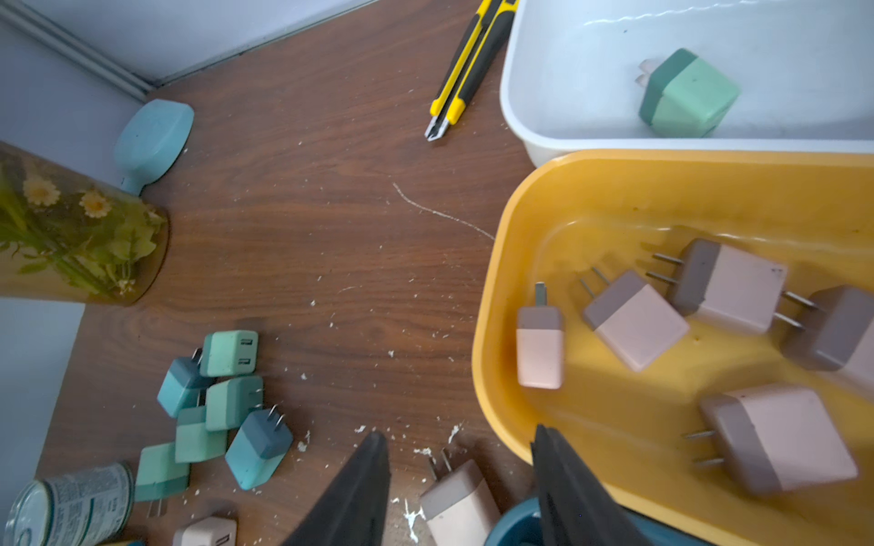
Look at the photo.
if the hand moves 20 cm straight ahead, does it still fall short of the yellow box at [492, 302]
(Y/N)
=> N.
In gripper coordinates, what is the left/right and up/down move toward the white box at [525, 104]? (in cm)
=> Right: 5.6 cm and up: 9.2 cm.
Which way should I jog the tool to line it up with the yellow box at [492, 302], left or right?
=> Right.
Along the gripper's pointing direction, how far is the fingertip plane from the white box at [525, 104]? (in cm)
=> Roughly 20.6 cm.
